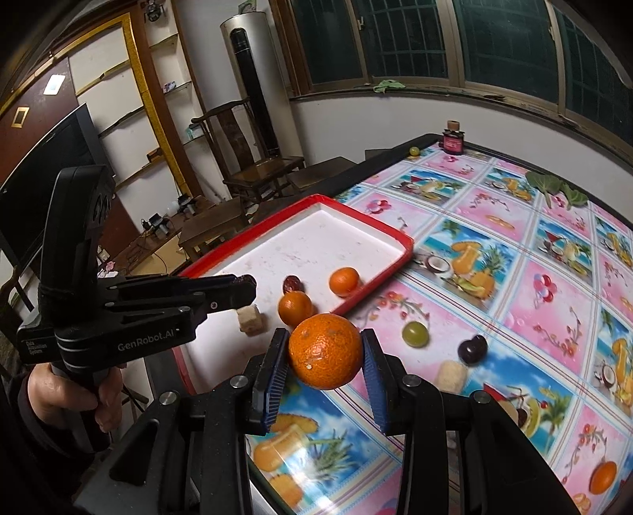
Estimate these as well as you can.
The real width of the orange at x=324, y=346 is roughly 0.03 m.
